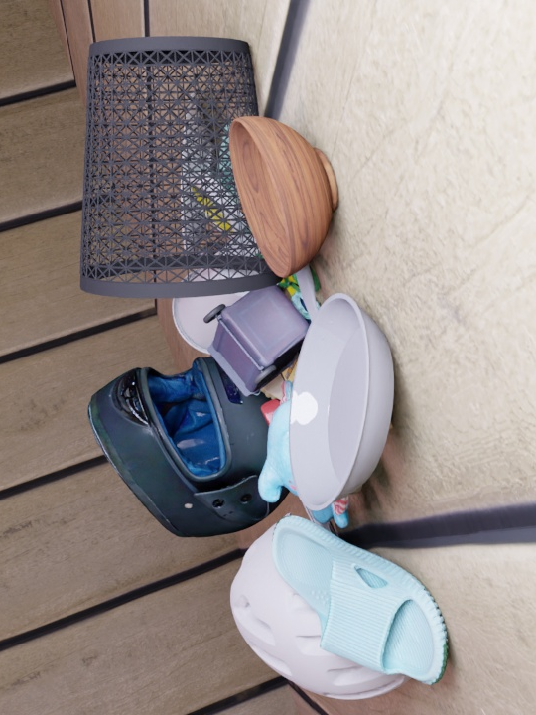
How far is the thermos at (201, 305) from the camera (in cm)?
120.8
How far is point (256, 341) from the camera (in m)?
1.013
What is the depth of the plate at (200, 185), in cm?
125.1
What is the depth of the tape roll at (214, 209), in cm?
113.3
